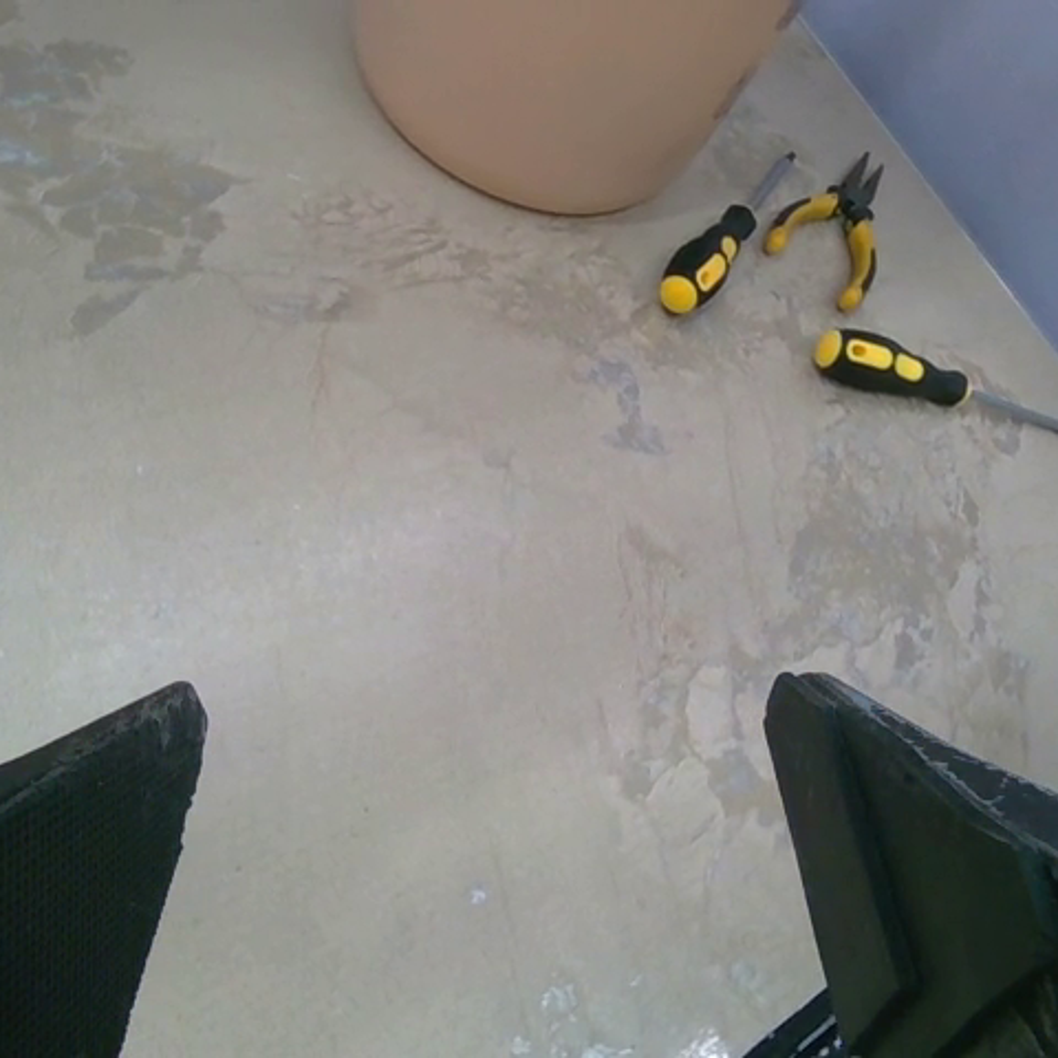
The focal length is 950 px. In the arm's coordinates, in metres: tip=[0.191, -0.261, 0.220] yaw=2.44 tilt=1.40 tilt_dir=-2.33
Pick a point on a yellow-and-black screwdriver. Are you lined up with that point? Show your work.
Yellow-and-black screwdriver: pixel (704, 258)
Where the gripper would land, going straight down: (306, 913)
Offset right in the picture ~ 0.158 m
Offset up in the picture ~ 0.331 m
Picture right, in the arm's axes = (cos(yaw), sin(yaw)) = (cos(2.44), sin(2.44)) = (-0.764, 0.645)
Picture up, in the arm's axes = (-sin(yaw), cos(yaw)) = (-0.645, -0.764)
Move = offset right * picture right + offset up * picture up = 0.158 * (-0.764, 0.645) + 0.331 * (-0.645, -0.764) = (-0.334, -0.151) m
Target = tip + move = (0.191, -0.261) + (-0.334, -0.151) = (-0.143, -0.412) m
Distance to move = sqrt((-0.334)**2 + (-0.151)**2) = 0.367 m
Lined up (within 0.02 m)? 0.367 >= 0.02, so no
